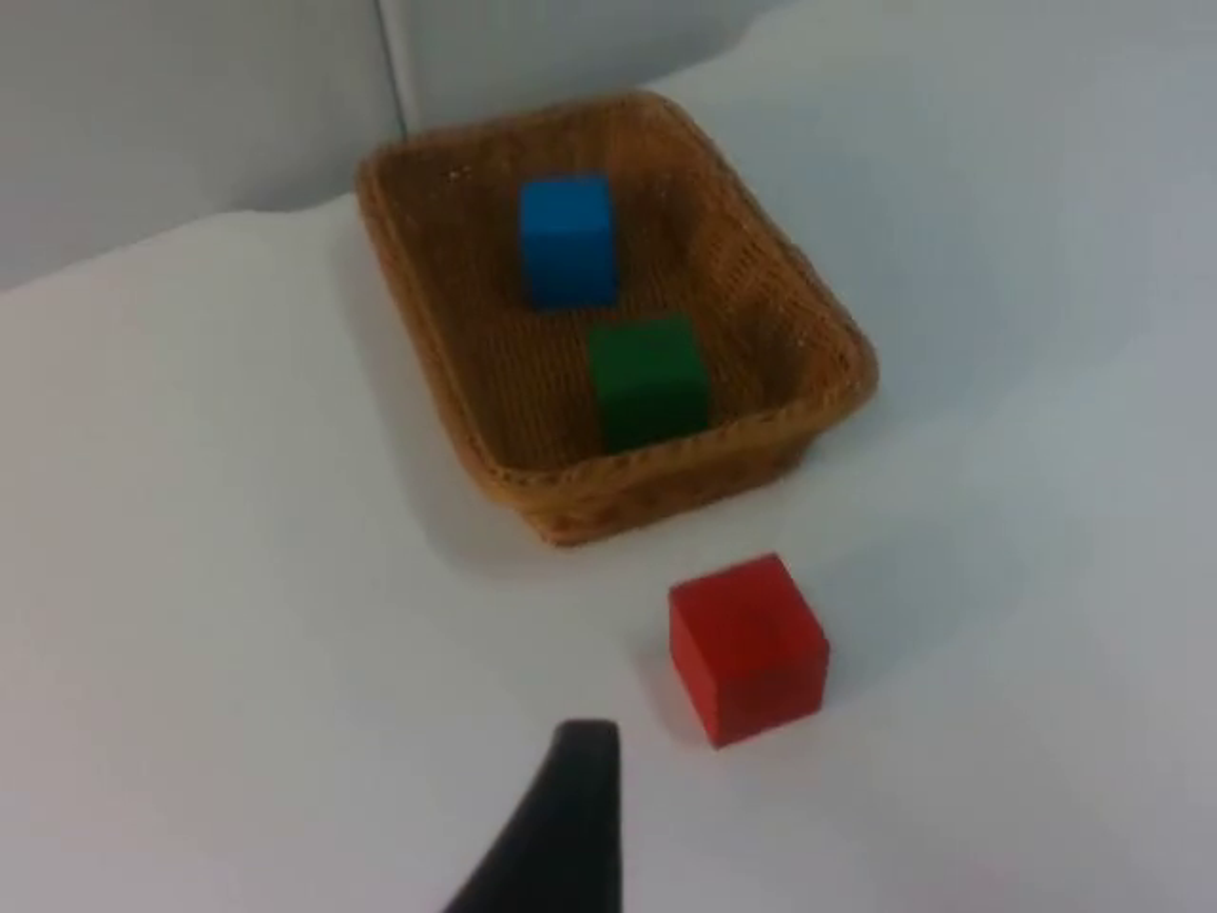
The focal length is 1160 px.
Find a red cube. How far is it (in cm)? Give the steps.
Position in the image: (752, 649)
Opposite edges: (720, 572), (778, 725)
Apparent size = sqrt((778 - 720)^2 + (725 - 572)^2) = 164 px
Actual size: about 6.6 cm
Distance = focal length * actual size / apparent size = 1160 * 6.6 / 164 = 46.7 cm
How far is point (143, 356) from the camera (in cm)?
65.0
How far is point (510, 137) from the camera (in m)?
0.68
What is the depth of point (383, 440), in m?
0.60
